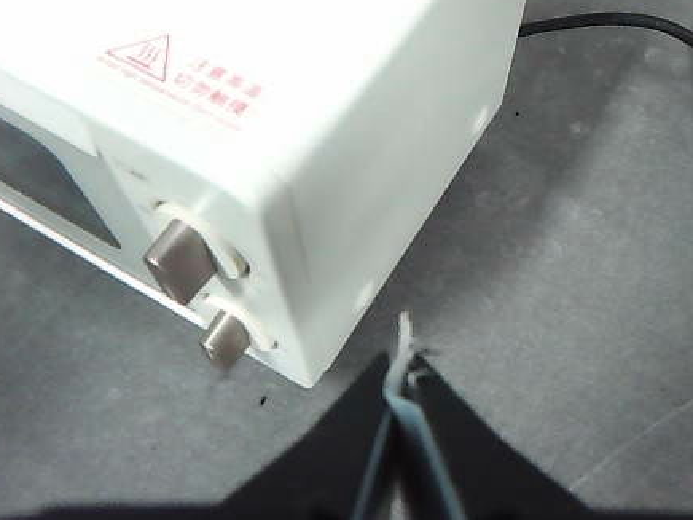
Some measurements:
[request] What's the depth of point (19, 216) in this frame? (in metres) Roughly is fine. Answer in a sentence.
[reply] Point (19, 216) appears at a camera distance of 0.39 metres.
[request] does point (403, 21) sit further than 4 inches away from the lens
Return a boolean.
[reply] true
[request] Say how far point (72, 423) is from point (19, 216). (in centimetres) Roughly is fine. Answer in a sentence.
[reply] As the crow flies, point (72, 423) to point (19, 216) is 11 centimetres.
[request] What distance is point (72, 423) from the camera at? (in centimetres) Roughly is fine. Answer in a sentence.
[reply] Relative to the camera, point (72, 423) sits at a depth of 38 centimetres.
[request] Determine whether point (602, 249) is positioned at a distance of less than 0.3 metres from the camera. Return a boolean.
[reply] false
